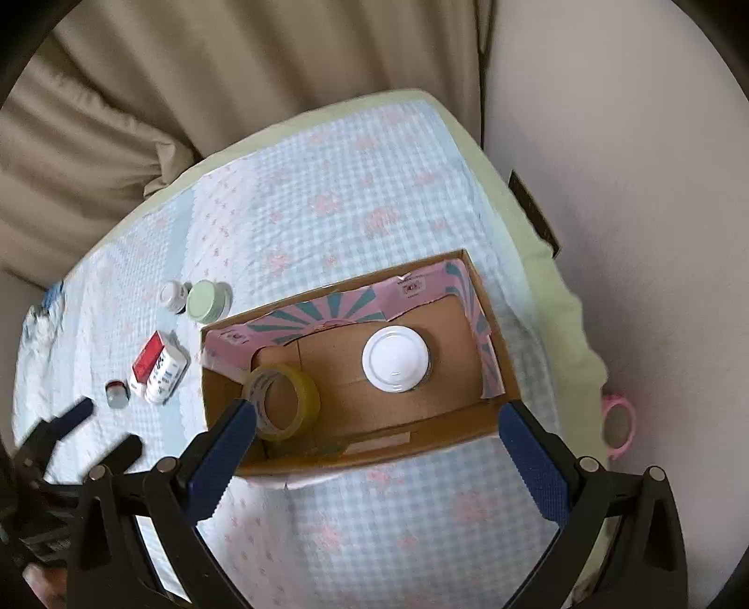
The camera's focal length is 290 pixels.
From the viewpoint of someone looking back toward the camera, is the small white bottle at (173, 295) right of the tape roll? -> yes
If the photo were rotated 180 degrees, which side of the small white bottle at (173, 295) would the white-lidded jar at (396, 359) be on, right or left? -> left
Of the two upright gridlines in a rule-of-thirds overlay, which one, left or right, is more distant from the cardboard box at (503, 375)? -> left
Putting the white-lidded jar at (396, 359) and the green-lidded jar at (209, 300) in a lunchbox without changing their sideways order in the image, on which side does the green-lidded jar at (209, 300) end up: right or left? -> left
